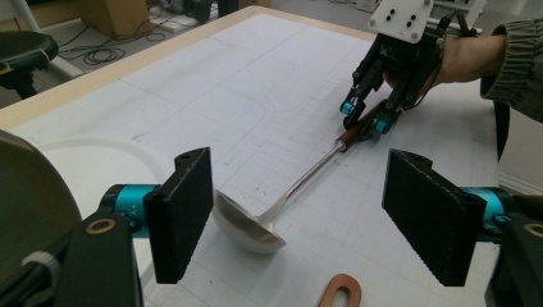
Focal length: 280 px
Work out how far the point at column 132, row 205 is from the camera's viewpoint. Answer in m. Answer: I'd say 0.079 metres.
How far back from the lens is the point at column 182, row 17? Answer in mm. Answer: Roughly 2310 millimetres.
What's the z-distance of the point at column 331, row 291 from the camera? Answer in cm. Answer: Its depth is about 20.5 centimetres.
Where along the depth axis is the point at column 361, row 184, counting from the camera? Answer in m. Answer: 0.292 metres.
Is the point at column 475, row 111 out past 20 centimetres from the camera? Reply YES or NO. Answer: YES.
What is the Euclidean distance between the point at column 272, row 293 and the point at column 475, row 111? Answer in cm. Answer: Approximately 40.1 centimetres.
